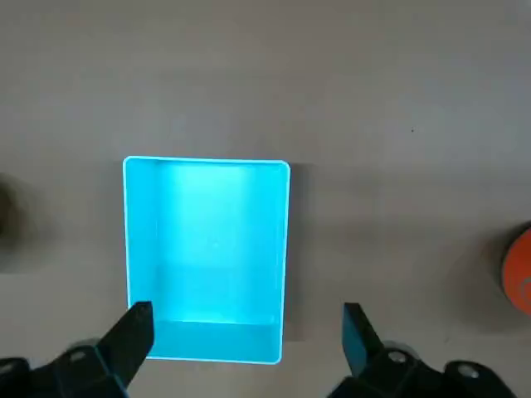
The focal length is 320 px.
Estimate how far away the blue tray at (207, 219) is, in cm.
53.1
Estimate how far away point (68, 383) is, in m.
0.082
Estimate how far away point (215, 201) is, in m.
0.571
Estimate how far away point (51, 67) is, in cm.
54.3
